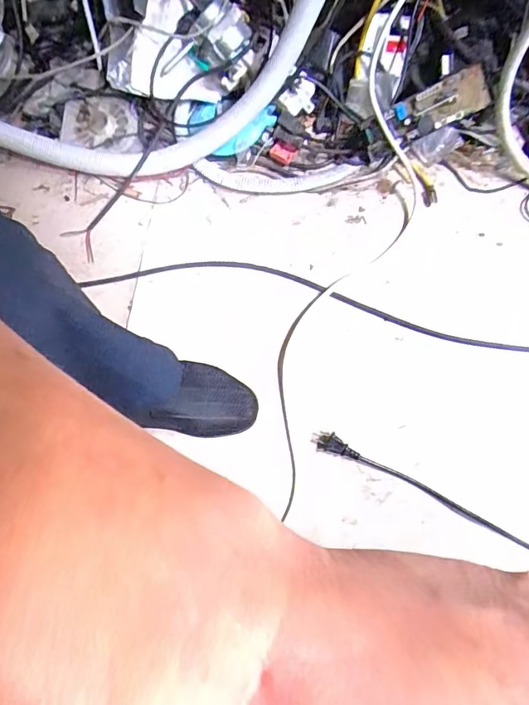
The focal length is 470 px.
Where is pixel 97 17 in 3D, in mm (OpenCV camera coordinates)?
(-252, -505, 706)

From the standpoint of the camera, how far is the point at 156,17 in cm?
68.6

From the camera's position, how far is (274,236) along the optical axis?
72.0cm

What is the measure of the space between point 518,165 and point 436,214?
151 millimetres

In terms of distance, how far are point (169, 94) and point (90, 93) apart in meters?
0.12

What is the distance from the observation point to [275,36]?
708 millimetres

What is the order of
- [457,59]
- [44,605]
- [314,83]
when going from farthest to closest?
[314,83], [457,59], [44,605]

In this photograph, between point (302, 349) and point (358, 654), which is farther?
point (302, 349)

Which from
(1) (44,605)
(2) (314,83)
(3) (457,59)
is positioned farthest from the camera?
(2) (314,83)

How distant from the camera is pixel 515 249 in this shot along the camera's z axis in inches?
28.17

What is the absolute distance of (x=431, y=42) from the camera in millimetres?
716

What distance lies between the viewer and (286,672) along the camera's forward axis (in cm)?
7.8

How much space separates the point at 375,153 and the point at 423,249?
164 millimetres

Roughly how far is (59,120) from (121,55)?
0.16 metres

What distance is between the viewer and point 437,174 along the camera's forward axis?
2.448ft

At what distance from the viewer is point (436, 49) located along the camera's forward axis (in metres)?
0.72

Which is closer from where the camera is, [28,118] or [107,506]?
[107,506]

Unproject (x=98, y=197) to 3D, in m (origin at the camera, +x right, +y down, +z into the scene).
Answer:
(-0.261, -0.242, 0.733)

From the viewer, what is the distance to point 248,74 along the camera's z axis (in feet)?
2.30

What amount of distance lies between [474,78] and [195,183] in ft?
1.40

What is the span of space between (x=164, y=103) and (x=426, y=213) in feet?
1.44

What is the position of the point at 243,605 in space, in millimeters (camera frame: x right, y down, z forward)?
(-4, 45, 83)

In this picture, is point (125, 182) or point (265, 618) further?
point (125, 182)
